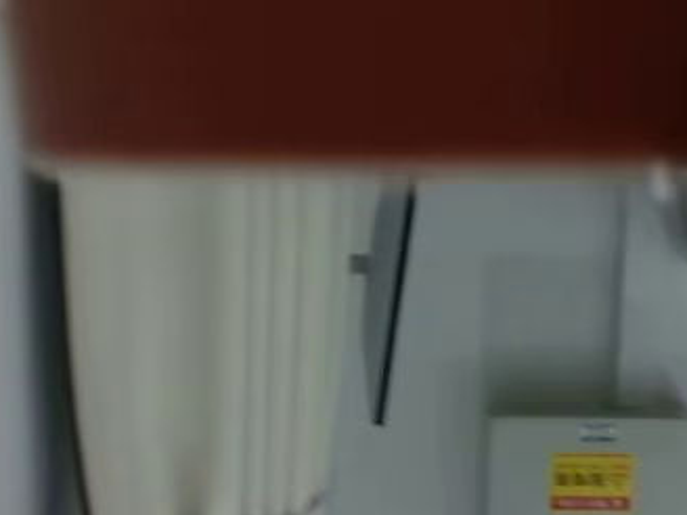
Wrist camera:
State how much farther from the camera the surface at [522, 241] is than the surface at [158, 273]. Answer in a sentence.
Answer:
From the camera, the surface at [522, 241] is more distant than the surface at [158, 273] by 2.20 m.
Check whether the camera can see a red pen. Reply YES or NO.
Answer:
NO
is there a yellow label here
Reply YES or NO.
Answer:
YES
depth check: the surface at [394, 306] vs the surface at [470, 413], which is farther
Answer in a sentence.
Answer:
Comparing how far the surface at [394, 306] and the surface at [470, 413] are from the camera, the farther is the surface at [470, 413].
